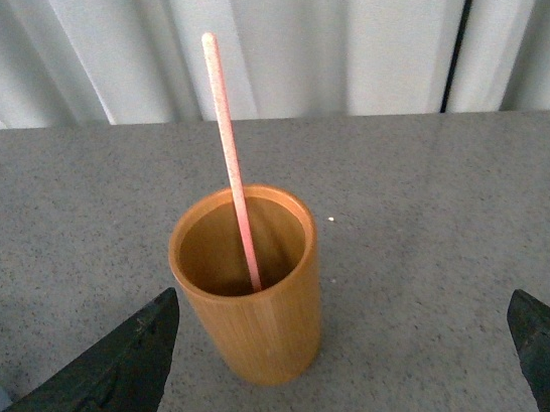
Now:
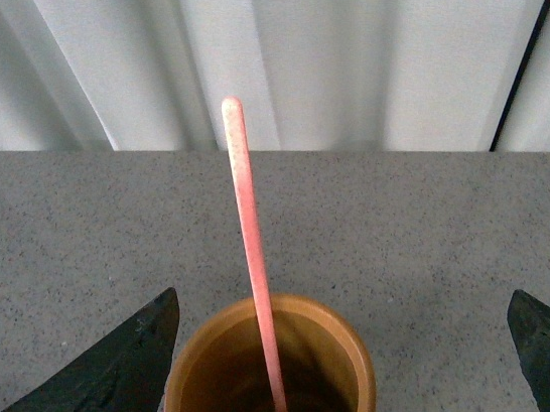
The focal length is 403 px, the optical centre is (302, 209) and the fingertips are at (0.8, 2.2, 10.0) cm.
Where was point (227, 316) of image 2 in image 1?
[210, 201]
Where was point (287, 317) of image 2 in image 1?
[256, 204]
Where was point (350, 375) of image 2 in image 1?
[304, 246]
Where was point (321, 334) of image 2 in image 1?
[282, 215]
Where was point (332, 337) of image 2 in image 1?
[291, 215]
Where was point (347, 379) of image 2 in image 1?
[302, 251]
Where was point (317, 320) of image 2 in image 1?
[278, 202]
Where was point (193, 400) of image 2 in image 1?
[186, 272]
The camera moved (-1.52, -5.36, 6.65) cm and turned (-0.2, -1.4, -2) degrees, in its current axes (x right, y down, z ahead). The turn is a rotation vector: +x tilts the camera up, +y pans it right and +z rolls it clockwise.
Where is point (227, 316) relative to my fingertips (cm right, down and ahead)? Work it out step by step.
Same point in image 1: (210, 201)
Lens distortion: small
With the camera's turn undone = (210, 201) rotated by (0.2, 1.4, 2) degrees = (221, 197)
Parallax in y = 197 − 316 = -119 px
Pixels from centre = 197 − 209 = -12 px
Depth = (focal length × move down − pixels from centre × move ahead) / parallax = (403 × (-5.36) − (-12) × 6.65) / (-119) = (-2160.08 − (-79.8)) / (-119) = -2080.28 / (-119) = 17.5 cm
Right of the camera = (x − centre x) × depth / focal length = (227 − 302) × 17.5 / 403 = -3.3 cm
Down from the camera = (y − centre y) × depth / focal length = (316 − 209) × 17.5 / 403 = 4.6 cm
From the fingertips = (right, down, depth) − fingertips = (-3.3, 4.6, 17.5) − (0.8, 2.2, 10.0) = (-4.1, 2.4, 7.5) cm
Is that point where the fingertips would close? no
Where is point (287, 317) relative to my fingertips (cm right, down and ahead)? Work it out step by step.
Same point in image 1: (256, 204)
Lens distortion: small
With the camera's turn undone = (256, 204) rotated by (0.2, 1.4, 2) degrees = (266, 201)
Parallax in y = 201 − 317 = -116 px
Pixels from centre = 201 − 209 = -8 px
Depth = (focal length × move down − pixels from centre × move ahead) / parallax = (403 × (-5.36) − (-8) × 6.65) / (-116) = (-2160.08 − (-53.2)) / (-116) = -2106.88 / (-116) = 18.2 cm
Right of the camera = (x − centre x) × depth / focal length = (287 − 302) × 18.2 / 403 = -0.7 cm
Down from the camera = (y − centre y) × depth / focal length = (317 − 209) × 18.2 / 403 = 4.9 cm
From the fingertips = (right, down, depth) − fingertips = (-0.7, 4.9, 18.2) − (0.8, 2.2, 10.0) = (-1.5, 2.7, 8.2) cm
Is that point where the fingertips would close? no
